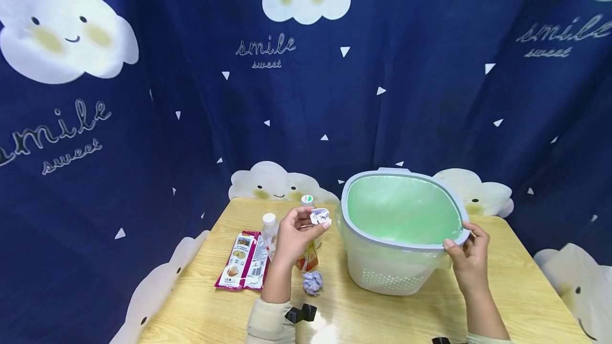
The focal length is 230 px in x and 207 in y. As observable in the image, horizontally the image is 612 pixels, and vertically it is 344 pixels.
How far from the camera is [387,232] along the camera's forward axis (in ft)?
2.040

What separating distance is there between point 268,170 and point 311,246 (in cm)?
34.4

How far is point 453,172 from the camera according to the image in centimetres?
70.7

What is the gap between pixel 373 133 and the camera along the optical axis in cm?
64.8

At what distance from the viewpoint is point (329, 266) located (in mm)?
668

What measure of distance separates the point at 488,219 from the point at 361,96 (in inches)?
26.98

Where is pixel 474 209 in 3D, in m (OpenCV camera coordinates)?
(0.588, 0.143, 0.787)

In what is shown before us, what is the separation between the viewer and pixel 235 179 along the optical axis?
2.910 feet

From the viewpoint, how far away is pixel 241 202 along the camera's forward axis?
3.011 feet

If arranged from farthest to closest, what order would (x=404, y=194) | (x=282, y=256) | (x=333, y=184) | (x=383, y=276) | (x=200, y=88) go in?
(x=333, y=184) → (x=200, y=88) → (x=404, y=194) → (x=383, y=276) → (x=282, y=256)

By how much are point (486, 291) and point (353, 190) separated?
1.071 ft

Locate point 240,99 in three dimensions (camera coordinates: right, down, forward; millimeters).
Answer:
(-175, -224, 640)

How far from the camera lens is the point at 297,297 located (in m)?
0.601

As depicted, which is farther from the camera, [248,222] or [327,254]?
[248,222]

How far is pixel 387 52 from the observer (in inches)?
20.09

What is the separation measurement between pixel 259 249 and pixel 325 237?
0.219 meters

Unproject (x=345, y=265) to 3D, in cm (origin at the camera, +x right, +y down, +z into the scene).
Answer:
(12.1, 30.1, 66.3)

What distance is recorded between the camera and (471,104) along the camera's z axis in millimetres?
560

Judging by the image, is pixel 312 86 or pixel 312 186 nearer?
pixel 312 86

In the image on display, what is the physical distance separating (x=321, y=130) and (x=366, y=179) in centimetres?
20.6

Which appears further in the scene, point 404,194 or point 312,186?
point 312,186

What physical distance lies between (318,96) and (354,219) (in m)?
0.383

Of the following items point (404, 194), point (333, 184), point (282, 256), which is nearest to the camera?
point (282, 256)
